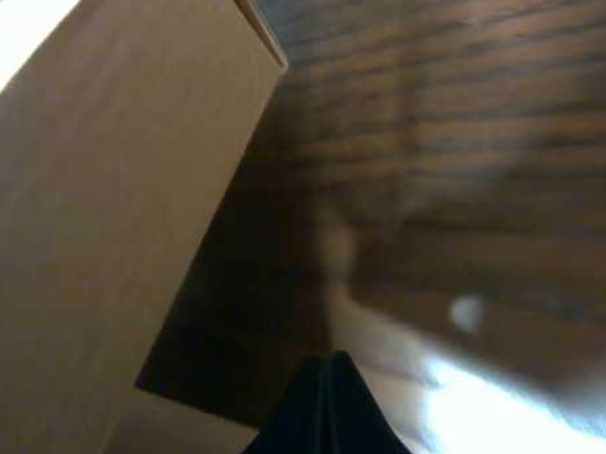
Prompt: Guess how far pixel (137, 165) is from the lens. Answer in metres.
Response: 0.066 m

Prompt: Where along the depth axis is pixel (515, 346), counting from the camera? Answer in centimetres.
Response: 9.1 cm

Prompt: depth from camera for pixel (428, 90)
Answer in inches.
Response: 3.7 in

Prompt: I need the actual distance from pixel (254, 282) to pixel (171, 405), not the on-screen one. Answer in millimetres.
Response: 62 mm

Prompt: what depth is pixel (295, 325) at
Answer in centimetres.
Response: 12.7 cm

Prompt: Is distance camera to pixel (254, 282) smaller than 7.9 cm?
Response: no

